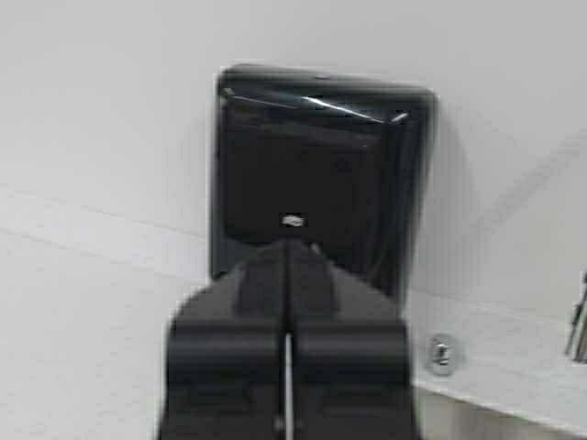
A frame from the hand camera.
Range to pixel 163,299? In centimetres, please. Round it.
106cm

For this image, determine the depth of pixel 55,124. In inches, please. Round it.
44in

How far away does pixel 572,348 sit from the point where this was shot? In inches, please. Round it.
26in

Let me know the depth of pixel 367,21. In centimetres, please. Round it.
86cm

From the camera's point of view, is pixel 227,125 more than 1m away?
no

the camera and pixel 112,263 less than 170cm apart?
yes

